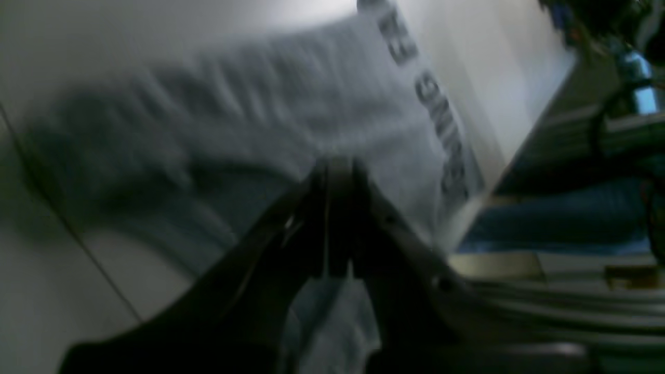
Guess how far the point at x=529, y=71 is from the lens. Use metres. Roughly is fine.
0.56 m.
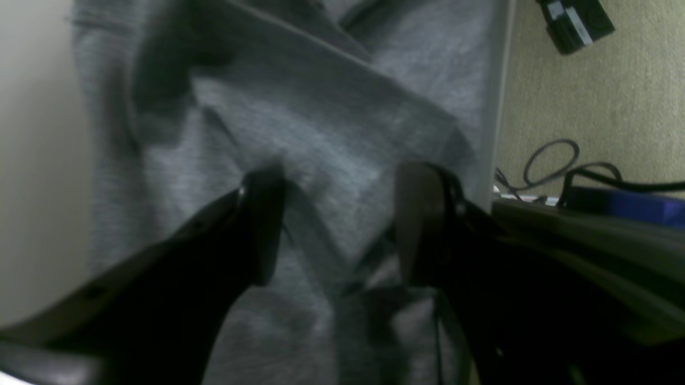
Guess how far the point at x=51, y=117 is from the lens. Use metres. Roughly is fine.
0.16 m.
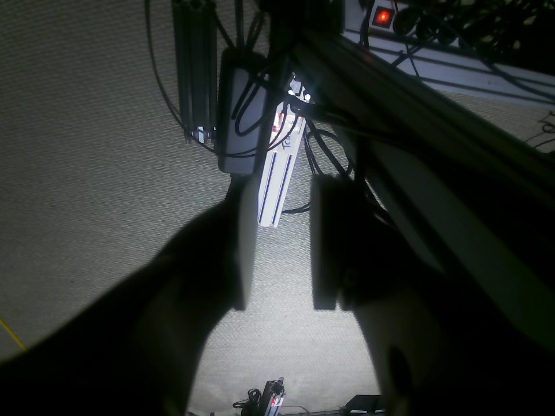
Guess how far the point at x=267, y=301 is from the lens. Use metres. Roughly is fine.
0.92 m.
